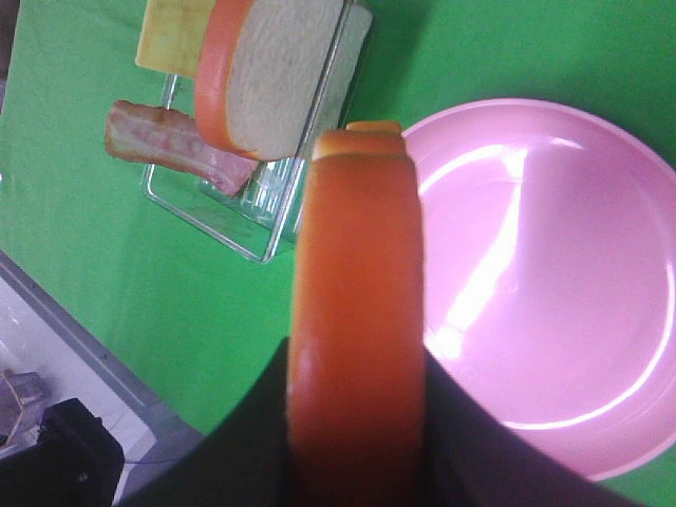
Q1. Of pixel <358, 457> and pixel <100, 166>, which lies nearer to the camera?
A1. Pixel <358, 457>

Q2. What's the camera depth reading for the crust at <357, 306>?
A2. About 7.8 cm

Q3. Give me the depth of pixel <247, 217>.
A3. About 41.9 cm

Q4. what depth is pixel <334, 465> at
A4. About 7.6 cm

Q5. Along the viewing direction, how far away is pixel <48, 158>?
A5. About 55.9 cm

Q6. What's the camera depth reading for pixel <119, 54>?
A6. About 48.5 cm

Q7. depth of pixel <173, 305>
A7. About 47.5 cm

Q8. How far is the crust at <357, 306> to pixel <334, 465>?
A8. About 2.3 cm

